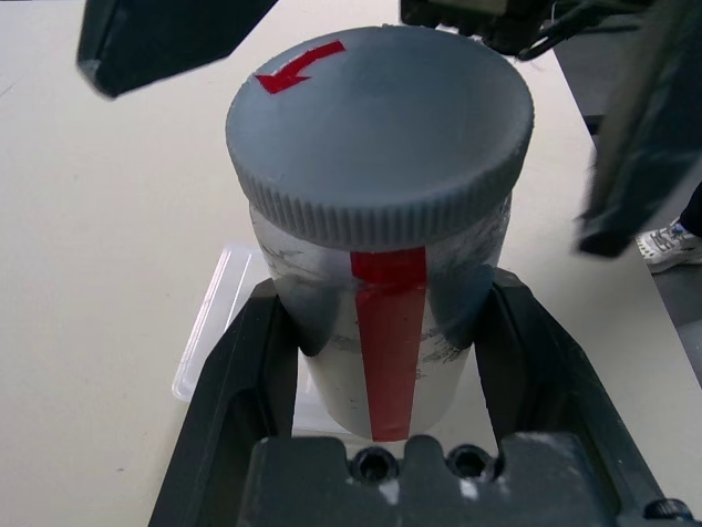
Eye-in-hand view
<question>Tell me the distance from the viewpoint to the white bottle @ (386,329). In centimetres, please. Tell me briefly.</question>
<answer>The white bottle @ (386,329) has a depth from the camera of 8.3 centimetres.</answer>
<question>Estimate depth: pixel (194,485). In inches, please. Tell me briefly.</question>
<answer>Looking through the camera, pixel (194,485) is about 2.6 inches away.</answer>
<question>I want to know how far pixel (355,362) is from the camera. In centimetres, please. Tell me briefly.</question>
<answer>The camera is separated from pixel (355,362) by 9.5 centimetres.</answer>
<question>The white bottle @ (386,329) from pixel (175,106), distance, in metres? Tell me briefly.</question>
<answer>The direct distance between the white bottle @ (386,329) and pixel (175,106) works out to 0.415 metres.</answer>
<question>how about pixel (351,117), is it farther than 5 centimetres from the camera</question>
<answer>Yes.</answer>
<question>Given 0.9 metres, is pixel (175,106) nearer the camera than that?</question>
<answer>Yes.</answer>
